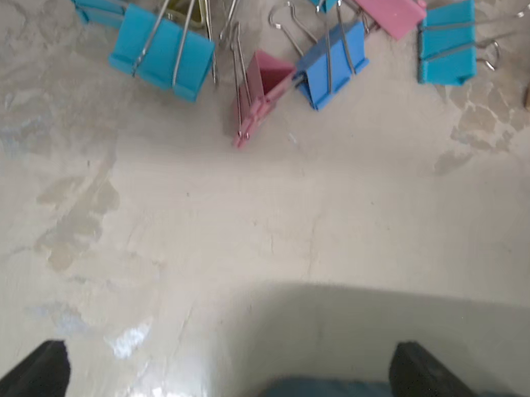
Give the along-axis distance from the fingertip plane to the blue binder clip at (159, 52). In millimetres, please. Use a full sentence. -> Projected onto the approach axis, the distance from the fingertips to the blue binder clip at (159, 52) comes to 122 mm.
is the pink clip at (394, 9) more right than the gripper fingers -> Yes
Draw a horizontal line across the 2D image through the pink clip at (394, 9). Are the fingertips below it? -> Yes.
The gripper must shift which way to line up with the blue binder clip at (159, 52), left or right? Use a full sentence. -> To center on the blue binder clip at (159, 52), the arm must translate left.
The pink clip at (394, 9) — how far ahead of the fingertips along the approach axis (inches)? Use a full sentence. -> Measured along the approach axis, the fingertips are short of the pink clip at (394, 9) by 7.2 in.
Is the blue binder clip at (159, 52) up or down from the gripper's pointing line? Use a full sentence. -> In the tool frame, the vertical direction toward the blue binder clip at (159, 52) is up.
